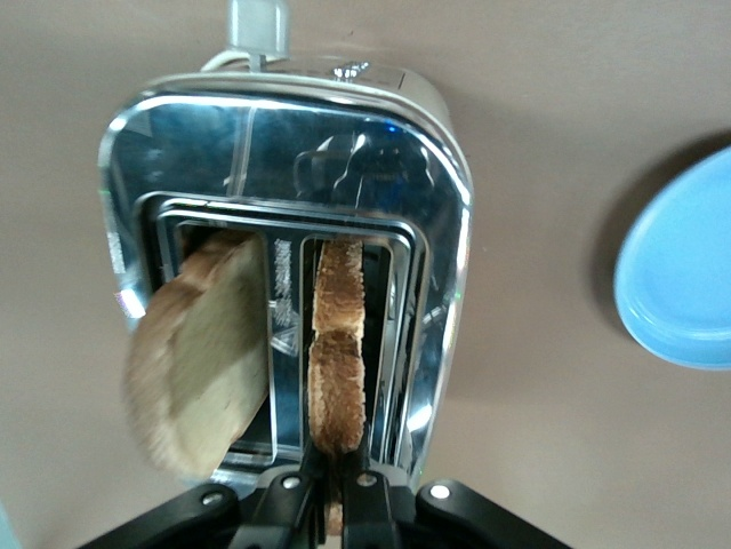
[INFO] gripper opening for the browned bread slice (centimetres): 1.6
